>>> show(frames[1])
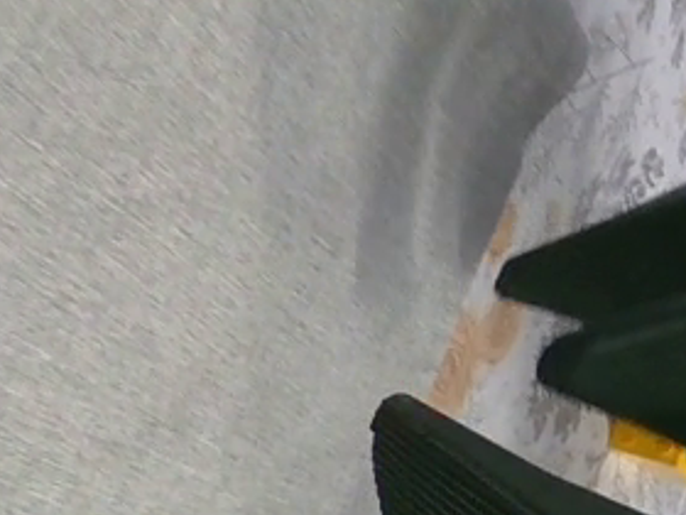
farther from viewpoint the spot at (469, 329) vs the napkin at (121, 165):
the spot at (469, 329)
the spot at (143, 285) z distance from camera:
0.243 m
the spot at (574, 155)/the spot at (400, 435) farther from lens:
the spot at (574, 155)
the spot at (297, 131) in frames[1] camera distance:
0.284 m
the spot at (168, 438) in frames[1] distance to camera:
0.260 m
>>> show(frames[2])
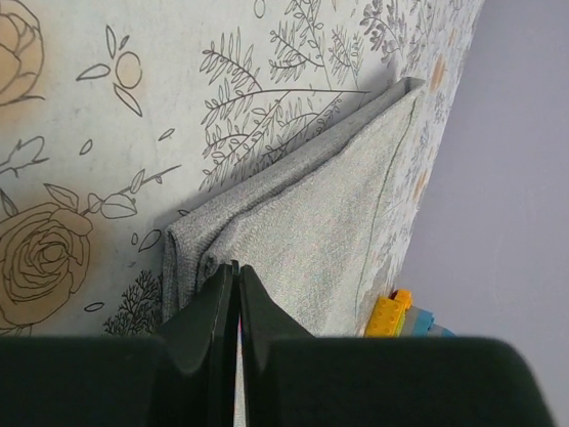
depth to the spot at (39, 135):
0.075 m
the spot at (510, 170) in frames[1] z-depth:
0.400 m
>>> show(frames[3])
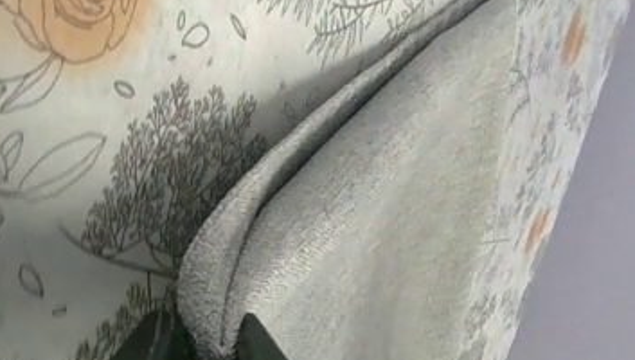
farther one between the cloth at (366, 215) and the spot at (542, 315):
the spot at (542, 315)
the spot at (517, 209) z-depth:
0.544 m
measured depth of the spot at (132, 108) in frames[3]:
0.139 m
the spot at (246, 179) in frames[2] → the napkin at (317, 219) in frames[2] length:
0.070 m
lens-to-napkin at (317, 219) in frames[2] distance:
0.215 m
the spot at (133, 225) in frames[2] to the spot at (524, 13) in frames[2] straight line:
0.772 m
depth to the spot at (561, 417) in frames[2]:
0.736 m
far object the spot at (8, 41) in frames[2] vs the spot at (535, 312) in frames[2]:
the spot at (535, 312) in frames[2]
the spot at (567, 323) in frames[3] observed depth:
0.792 m
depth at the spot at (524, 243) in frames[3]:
0.626 m
